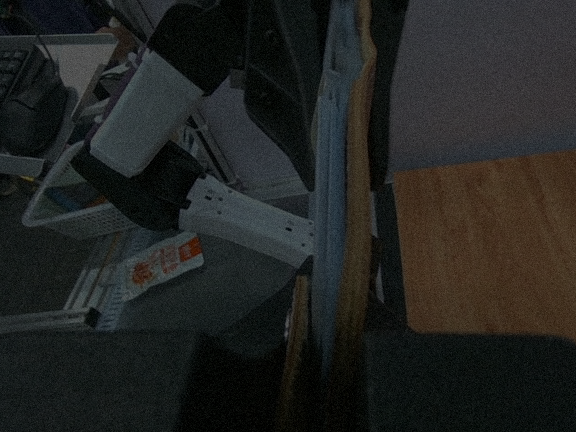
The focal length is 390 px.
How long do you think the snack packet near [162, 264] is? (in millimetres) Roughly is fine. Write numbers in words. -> One hundred sixty-nine millimetres
